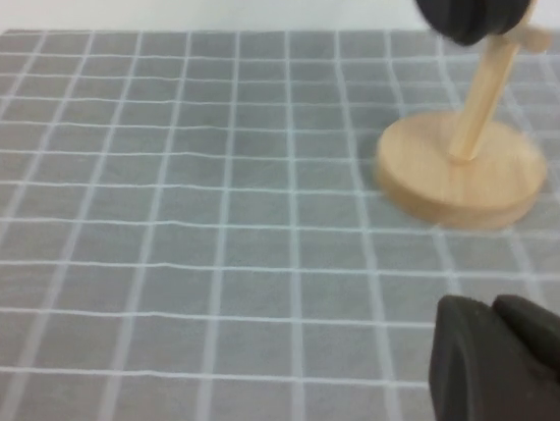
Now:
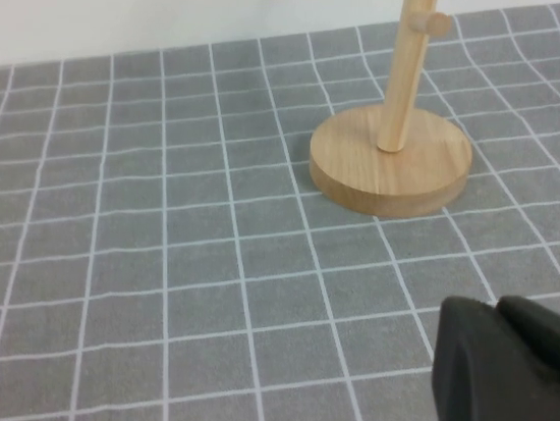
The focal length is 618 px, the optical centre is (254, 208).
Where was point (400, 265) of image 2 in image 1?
[457, 278]
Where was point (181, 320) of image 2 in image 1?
[232, 300]
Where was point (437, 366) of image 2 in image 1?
on the gripper
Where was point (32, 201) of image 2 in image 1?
[99, 164]
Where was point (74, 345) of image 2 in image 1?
[126, 308]
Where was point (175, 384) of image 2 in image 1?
[219, 361]
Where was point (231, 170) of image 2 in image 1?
[296, 160]
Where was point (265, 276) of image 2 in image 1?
[318, 269]
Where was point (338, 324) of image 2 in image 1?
[387, 328]
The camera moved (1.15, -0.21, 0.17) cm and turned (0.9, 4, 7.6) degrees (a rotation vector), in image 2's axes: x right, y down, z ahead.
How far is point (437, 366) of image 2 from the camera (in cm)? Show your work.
In image 1: it moves with the camera, so can't triangulate
Depth ≈ 11.7 cm
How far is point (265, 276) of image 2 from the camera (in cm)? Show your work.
In image 1: (318, 269)
Lens distortion: small
With the camera's turn undone = (318, 269) rotated by (-0.9, -4, -7.6) degrees = (283, 272)
Disparity in x = 283 - 265 = 18 px
Pixels from centre = 283 - 254 = 29 px
Depth = (focal length * move right - pixels from centre * move ahead) / disparity = (618 * 1.15 - 29 * 0.17) / 18 = (710.7 - 4.93) / 18 = 705.77 / 18 = 39.2 cm
